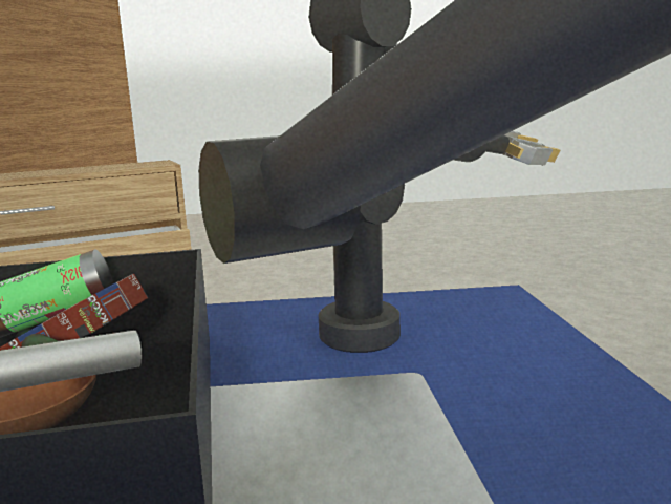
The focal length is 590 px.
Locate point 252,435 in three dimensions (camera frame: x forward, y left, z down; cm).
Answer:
(53.3, 7.6, 16.6)

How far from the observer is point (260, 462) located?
0.493 meters

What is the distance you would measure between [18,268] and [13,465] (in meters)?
0.411

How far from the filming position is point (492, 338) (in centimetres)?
72.8

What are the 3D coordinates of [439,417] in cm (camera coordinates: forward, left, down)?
(55.6, -9.7, 15.4)

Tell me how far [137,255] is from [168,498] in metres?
0.403

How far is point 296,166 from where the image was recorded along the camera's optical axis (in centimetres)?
31.9

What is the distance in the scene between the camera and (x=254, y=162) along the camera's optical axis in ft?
1.146

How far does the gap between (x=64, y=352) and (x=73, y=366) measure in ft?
0.039

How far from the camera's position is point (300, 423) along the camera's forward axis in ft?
1.804

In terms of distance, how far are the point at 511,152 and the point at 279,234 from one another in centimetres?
57.9

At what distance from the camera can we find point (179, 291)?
72.0cm

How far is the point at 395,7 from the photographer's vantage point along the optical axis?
0.630 meters

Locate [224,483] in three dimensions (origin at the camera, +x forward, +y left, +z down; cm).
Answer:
(46.7, 8.9, 18.5)

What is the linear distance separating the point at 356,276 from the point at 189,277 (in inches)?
8.16

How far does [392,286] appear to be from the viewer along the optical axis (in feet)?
9.534

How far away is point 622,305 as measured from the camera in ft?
8.428
